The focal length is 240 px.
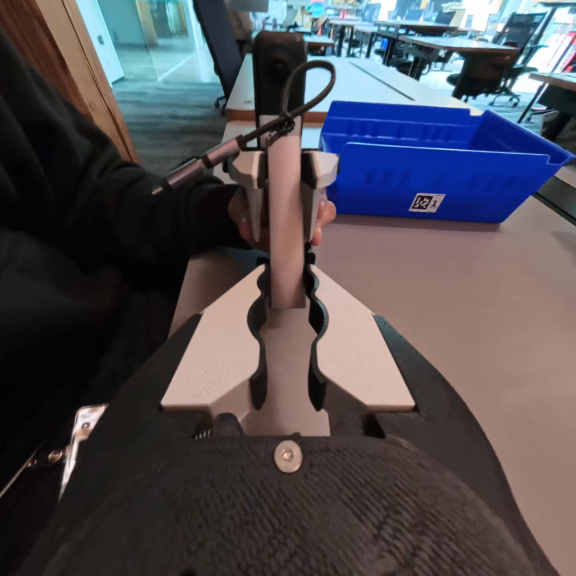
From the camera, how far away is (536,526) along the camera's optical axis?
0.152m

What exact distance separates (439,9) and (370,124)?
6.657 m

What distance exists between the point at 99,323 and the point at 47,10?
69.4 cm

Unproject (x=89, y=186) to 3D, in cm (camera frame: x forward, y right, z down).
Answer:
(27.1, -22.2, -11.4)

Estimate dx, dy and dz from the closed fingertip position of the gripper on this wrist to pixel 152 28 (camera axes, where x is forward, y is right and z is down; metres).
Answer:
(3.885, -2.263, -4.319)

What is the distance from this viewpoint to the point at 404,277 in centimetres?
29.2

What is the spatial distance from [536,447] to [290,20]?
13.893 ft

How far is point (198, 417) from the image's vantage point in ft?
0.198

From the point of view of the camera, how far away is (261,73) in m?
0.200

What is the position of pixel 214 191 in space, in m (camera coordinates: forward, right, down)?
(0.271, -0.082, -0.108)

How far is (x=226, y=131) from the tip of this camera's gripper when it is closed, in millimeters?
594

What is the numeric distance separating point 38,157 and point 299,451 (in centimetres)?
34.4

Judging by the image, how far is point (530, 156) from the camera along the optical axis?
29.0 cm

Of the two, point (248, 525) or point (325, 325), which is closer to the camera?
point (248, 525)

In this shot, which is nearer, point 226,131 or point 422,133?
point 422,133

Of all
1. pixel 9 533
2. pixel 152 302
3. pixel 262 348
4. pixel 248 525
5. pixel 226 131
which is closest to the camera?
pixel 248 525

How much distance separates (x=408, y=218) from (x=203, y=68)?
19.484ft

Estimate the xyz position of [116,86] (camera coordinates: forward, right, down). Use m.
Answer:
(3.753, -2.658, -3.128)

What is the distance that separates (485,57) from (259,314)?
13.048 ft

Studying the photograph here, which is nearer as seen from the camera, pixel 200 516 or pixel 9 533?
pixel 200 516

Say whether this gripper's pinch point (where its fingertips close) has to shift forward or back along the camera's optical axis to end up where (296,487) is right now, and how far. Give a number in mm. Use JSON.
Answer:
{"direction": "back", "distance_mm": 107}

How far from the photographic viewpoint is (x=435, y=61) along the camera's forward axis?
2551 millimetres

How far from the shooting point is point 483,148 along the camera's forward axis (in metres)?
0.426

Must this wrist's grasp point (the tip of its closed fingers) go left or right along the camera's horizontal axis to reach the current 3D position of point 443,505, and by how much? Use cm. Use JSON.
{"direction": "right", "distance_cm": 2.8}

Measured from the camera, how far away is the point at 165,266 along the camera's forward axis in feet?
1.013

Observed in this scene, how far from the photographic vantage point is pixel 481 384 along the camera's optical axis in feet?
0.686

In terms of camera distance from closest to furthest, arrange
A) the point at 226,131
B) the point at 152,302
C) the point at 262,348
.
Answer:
the point at 262,348 → the point at 152,302 → the point at 226,131
